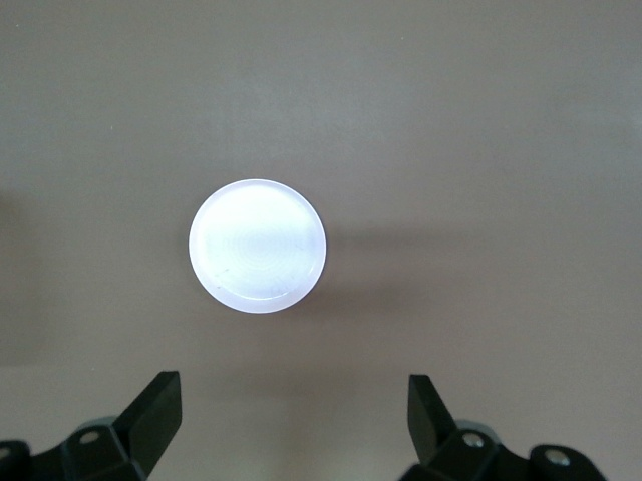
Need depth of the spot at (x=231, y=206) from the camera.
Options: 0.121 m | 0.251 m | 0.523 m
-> 0.523 m
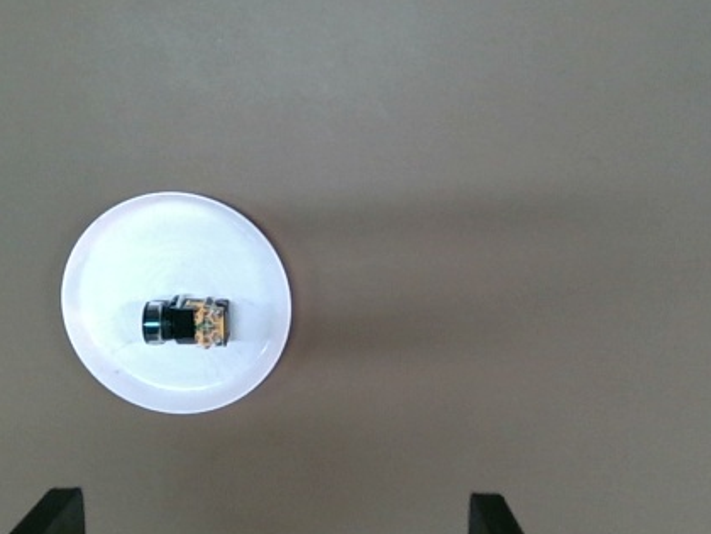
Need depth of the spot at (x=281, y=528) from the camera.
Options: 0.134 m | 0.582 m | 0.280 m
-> 0.582 m
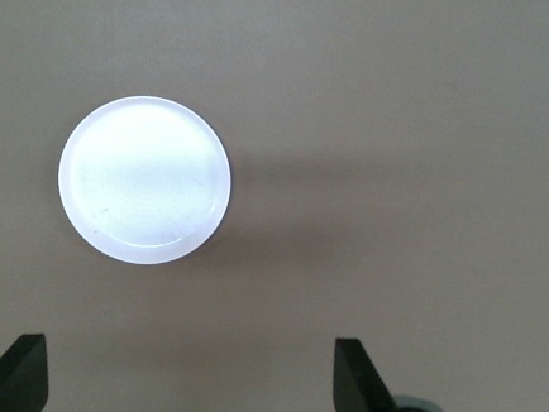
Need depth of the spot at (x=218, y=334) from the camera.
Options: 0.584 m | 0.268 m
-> 0.584 m
